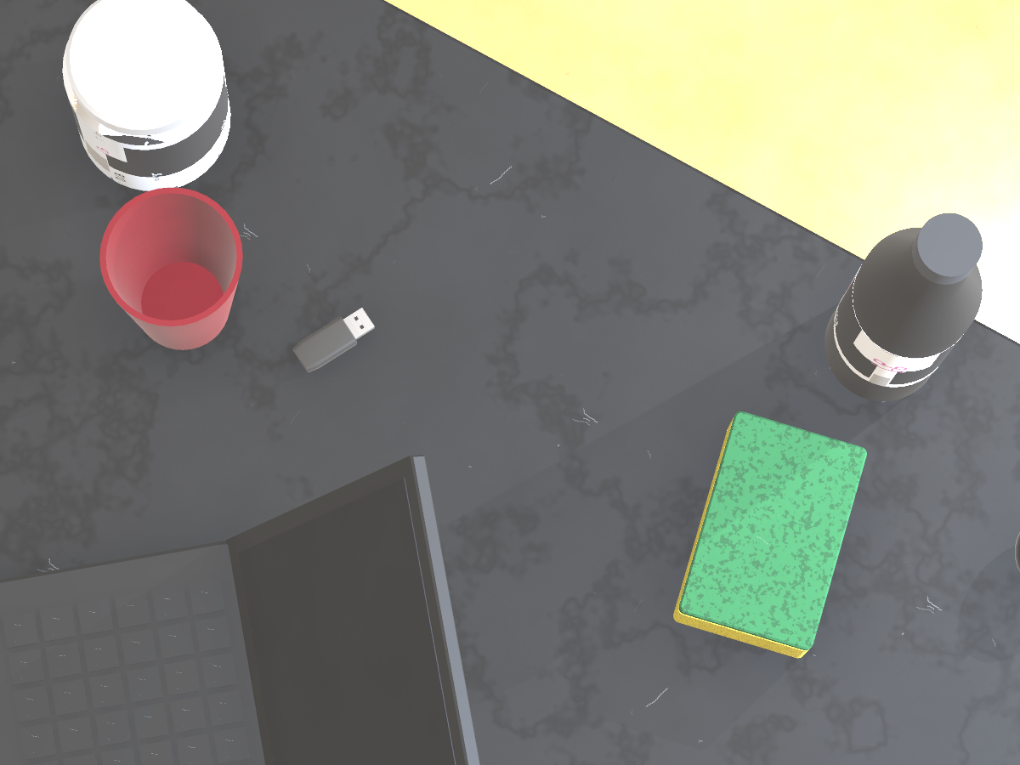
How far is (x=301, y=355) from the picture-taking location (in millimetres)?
1883

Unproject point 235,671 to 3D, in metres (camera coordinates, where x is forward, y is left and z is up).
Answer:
(1.849, 0.138, -0.146)

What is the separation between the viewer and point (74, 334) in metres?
1.89

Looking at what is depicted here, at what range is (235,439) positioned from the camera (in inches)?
74.13

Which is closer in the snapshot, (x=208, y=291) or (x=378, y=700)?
(x=378, y=700)

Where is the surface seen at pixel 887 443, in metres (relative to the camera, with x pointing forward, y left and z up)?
(1.895, -0.195, -0.031)

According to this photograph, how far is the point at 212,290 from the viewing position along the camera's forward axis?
189.3 cm

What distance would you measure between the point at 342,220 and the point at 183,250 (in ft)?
0.29

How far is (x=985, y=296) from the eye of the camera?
2.54m

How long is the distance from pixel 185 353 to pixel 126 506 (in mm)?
85

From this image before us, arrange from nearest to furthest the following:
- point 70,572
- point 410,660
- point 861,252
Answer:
point 410,660
point 70,572
point 861,252

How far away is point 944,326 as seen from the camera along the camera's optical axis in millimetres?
1749

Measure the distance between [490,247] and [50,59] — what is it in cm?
25.0

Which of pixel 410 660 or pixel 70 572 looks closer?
pixel 410 660

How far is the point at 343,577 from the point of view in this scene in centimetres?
176.6

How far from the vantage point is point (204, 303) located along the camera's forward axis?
1.89 m

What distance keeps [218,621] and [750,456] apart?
0.924 feet
